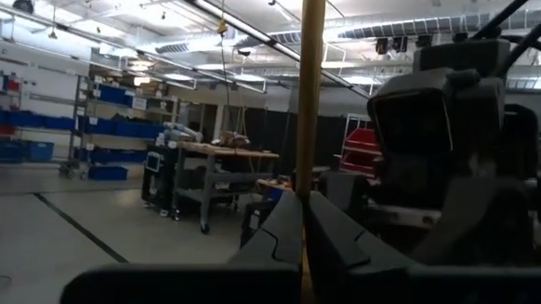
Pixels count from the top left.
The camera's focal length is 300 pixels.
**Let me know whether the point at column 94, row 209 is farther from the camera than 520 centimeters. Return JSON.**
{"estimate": false}

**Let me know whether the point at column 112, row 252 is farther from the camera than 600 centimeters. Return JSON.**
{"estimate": false}

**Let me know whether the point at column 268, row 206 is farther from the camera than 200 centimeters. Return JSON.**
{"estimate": true}

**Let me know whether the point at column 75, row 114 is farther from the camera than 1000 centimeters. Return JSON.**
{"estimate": false}

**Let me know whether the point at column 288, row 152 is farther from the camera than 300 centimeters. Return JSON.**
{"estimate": true}

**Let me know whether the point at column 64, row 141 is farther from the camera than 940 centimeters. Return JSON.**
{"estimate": false}

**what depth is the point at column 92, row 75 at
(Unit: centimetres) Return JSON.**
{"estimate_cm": 559}

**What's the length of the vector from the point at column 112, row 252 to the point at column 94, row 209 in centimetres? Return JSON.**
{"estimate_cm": 130}

